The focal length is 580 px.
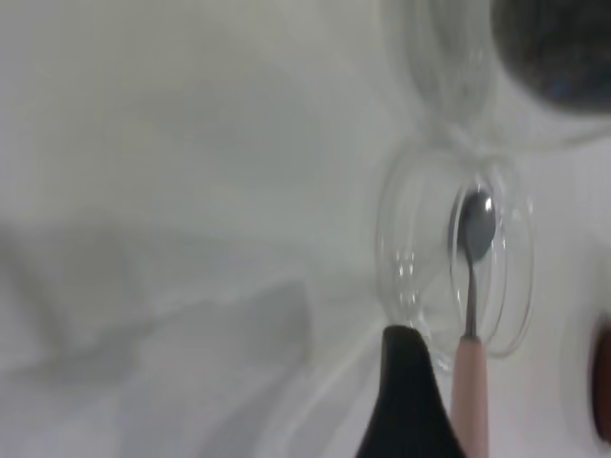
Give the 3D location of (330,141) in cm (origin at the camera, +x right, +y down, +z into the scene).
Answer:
(0.6, -3.1, 19.0)

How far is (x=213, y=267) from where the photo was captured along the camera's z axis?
0.501 feet

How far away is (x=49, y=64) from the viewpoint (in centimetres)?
12.1

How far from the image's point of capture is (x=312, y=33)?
0.603 feet

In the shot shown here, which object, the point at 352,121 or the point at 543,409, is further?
the point at 543,409

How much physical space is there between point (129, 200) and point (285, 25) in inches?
2.99

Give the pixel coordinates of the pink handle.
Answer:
[470, 402]

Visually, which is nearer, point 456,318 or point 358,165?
point 358,165

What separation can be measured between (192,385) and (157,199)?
0.047 m

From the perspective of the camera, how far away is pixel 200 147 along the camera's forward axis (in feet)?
0.493

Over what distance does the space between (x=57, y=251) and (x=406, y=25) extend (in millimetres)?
159

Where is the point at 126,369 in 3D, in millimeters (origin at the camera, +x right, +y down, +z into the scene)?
(-42, 30, 134)

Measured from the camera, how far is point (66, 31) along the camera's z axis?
0.407 feet

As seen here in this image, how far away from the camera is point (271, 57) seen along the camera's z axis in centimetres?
17.0

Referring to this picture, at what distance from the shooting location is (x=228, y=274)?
156mm

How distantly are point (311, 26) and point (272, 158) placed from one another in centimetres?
4.7

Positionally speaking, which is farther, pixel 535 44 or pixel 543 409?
pixel 543 409

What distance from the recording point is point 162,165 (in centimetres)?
14.1
